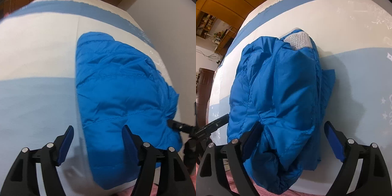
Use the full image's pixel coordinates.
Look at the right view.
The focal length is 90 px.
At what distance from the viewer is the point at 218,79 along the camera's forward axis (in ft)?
1.75

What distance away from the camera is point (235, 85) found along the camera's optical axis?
15.0 centimetres

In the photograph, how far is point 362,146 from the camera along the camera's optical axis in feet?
0.21

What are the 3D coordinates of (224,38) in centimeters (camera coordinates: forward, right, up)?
(167.6, -192.4, 168.6)

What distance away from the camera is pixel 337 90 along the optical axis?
15.5 centimetres

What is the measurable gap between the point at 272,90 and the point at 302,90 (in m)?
0.04

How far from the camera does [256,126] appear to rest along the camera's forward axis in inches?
3.73

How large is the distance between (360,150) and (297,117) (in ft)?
0.24

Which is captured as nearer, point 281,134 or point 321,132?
point 281,134

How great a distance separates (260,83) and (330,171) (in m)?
0.20

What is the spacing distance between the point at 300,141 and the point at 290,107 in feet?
0.12

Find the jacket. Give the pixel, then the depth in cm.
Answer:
[277, 90], 9.8 cm

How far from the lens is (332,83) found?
0.15 m

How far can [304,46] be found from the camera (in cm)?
11.7

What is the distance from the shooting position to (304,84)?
0.317 ft

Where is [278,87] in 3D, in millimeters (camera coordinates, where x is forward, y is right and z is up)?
(97, -16, 11)

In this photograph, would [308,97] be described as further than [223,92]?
No

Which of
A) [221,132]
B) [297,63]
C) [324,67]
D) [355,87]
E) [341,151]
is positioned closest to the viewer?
[341,151]

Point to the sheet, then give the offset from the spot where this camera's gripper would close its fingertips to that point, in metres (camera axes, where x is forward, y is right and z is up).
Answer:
(368, 82), offset (0.000, 0.136, 0.068)
